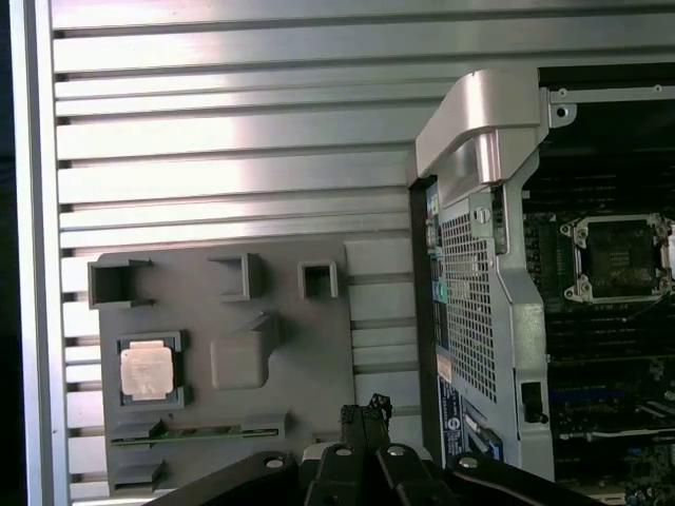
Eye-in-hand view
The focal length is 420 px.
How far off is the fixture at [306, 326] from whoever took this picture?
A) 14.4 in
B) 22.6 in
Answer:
A) 14.4 in
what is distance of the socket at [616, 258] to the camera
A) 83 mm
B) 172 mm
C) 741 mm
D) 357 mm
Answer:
D) 357 mm
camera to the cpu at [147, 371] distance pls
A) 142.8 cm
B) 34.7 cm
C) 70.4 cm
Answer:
B) 34.7 cm
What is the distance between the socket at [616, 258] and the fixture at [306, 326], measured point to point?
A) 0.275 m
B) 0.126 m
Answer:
A) 0.275 m
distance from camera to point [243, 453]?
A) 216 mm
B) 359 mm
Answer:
B) 359 mm
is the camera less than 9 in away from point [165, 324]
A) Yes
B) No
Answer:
B) No
